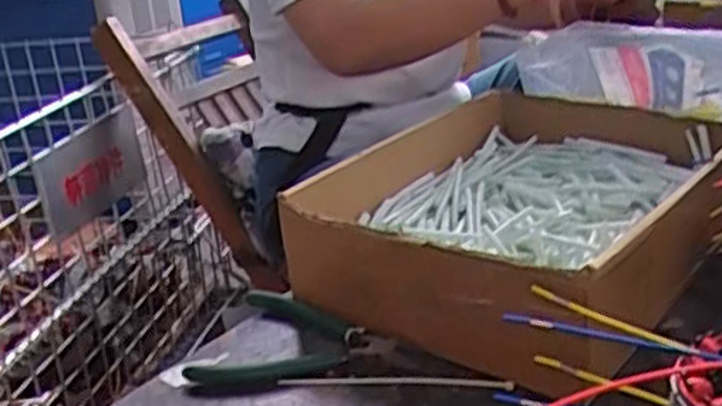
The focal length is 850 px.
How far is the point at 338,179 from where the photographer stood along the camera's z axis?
25.75 inches

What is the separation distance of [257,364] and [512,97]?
386 millimetres

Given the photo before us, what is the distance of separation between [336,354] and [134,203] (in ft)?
2.78

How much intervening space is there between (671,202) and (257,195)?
714mm

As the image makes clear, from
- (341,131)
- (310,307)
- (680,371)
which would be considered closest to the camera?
(680,371)

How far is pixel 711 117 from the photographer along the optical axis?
0.70m

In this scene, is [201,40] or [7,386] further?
[201,40]

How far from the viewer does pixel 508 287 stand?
0.50 m

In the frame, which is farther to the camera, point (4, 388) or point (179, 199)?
point (179, 199)

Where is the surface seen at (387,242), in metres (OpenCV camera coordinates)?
(0.017, 0.025, 0.549)

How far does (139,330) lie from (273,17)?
55.4 centimetres

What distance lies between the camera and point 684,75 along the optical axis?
74.0 cm

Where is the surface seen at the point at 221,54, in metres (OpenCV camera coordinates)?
(-0.255, -0.271, 1.549)

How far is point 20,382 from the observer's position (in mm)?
1017

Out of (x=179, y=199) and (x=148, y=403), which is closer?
(x=148, y=403)

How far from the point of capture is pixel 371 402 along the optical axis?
0.53 m

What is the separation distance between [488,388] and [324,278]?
14.6 cm

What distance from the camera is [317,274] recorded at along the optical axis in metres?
0.61

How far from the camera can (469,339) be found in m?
0.55

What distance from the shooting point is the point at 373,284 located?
0.58m

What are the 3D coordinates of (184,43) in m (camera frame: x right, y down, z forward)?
(-0.281, -0.254, 1.351)

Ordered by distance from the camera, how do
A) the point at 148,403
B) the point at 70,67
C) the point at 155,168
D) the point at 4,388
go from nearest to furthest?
the point at 148,403, the point at 4,388, the point at 155,168, the point at 70,67

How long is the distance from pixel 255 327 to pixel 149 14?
1.49m
